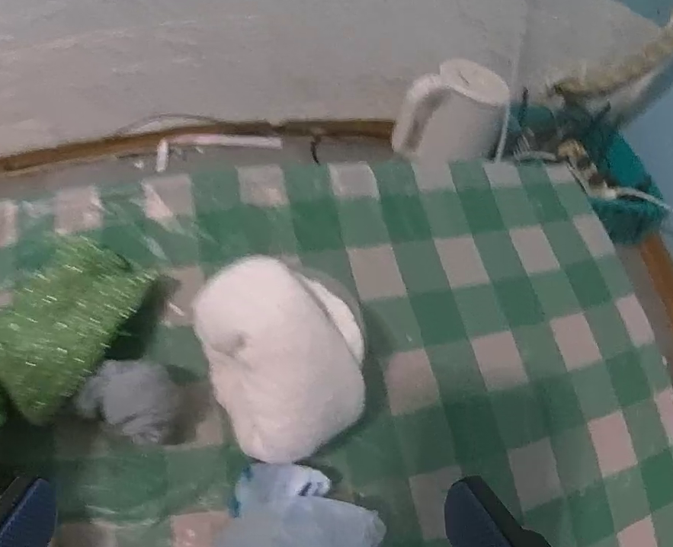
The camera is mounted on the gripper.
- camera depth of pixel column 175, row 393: 200 mm
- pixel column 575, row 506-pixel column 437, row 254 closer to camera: pixel column 575, row 506
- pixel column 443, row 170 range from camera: 320 mm
